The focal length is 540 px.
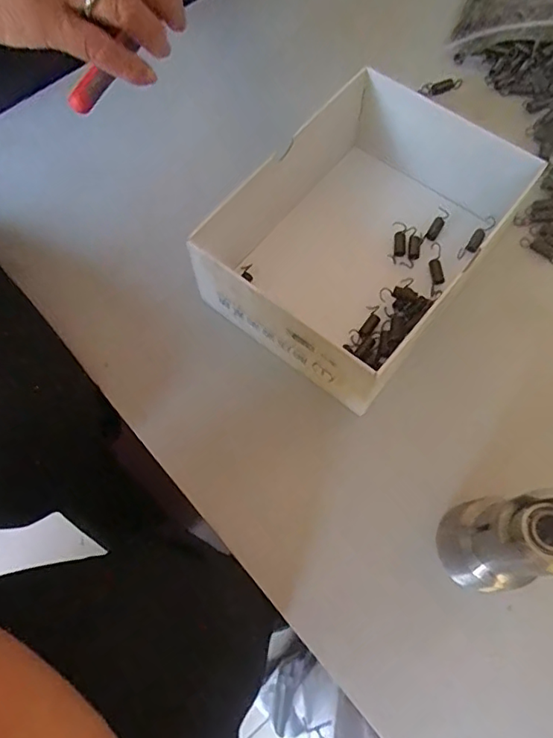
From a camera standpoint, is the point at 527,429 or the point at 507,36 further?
the point at 507,36

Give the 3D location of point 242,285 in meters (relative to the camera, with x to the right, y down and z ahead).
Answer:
(-0.020, -0.049, 0.319)

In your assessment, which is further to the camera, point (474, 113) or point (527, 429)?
point (474, 113)

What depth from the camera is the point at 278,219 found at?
0.39 meters

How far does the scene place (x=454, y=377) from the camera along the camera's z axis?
339 millimetres

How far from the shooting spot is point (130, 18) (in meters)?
0.27

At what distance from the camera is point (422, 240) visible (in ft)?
1.24

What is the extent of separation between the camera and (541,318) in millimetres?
352

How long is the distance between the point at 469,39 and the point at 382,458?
341 mm

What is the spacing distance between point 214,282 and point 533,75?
1.009 ft

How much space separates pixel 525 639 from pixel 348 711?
10.60 inches

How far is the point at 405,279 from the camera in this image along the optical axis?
0.37 metres

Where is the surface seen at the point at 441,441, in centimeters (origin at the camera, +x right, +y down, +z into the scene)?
(10.2, 4.5, 33.4)

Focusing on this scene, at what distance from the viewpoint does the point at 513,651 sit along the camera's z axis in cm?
29.1

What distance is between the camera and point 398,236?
0.38 m

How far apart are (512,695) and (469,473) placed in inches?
4.58

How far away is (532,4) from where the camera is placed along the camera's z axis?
41.2cm

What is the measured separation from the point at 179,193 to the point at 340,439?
25.3 cm

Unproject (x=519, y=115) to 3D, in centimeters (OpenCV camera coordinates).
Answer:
(18.6, -19.4, 41.5)

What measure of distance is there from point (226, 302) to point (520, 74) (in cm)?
30.2

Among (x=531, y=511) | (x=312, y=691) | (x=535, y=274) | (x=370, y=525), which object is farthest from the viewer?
(x=312, y=691)

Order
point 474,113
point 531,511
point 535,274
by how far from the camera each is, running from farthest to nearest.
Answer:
point 474,113 > point 535,274 > point 531,511
